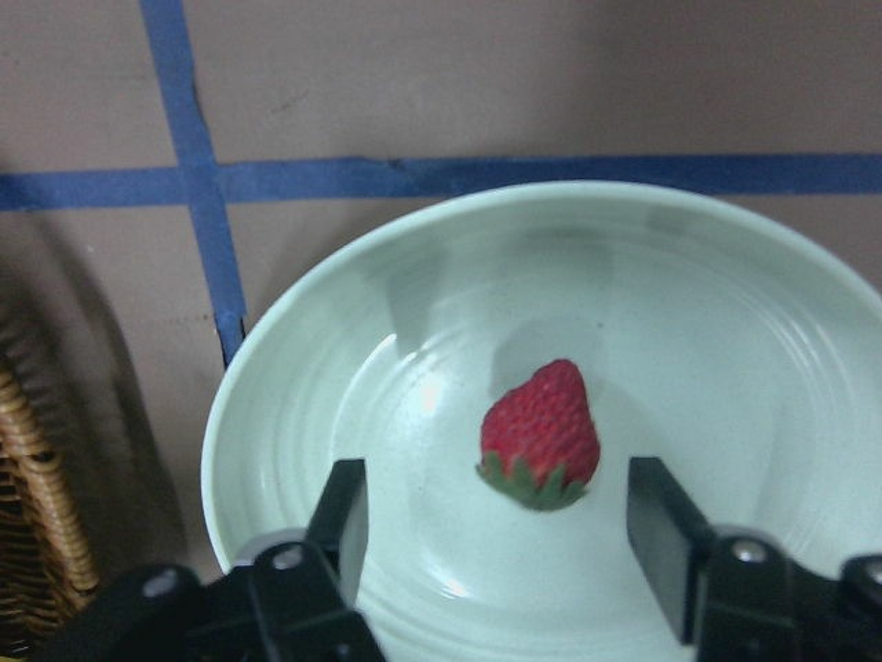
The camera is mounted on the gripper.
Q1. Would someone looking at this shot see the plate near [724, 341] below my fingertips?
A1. No

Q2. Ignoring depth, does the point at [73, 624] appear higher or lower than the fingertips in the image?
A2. Lower

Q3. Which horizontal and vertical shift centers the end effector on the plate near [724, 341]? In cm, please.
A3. Right: 5.7 centimeters, up: 3.4 centimeters

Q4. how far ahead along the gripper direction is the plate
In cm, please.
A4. 1.3 centimeters

